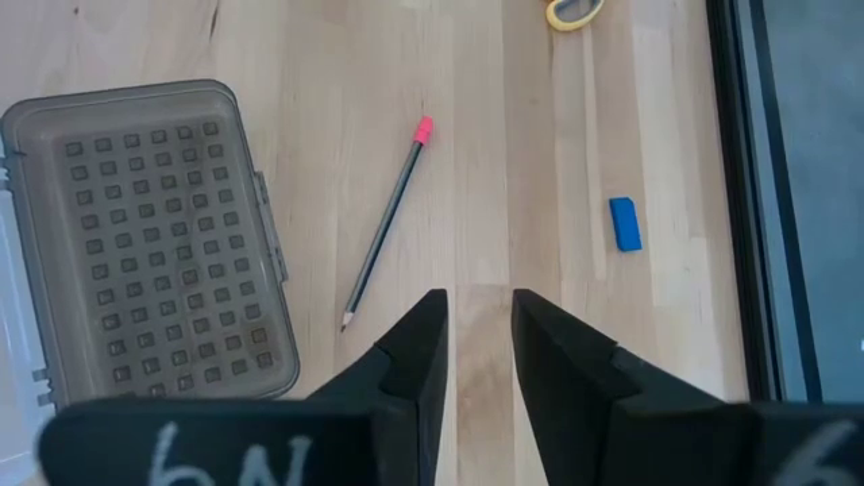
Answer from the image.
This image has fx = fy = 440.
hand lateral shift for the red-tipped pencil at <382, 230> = left by 4.7 centimetres
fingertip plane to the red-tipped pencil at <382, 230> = 22.5 centimetres
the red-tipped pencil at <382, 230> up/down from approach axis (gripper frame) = down by 5.5 centimetres
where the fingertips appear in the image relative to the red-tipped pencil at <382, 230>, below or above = below
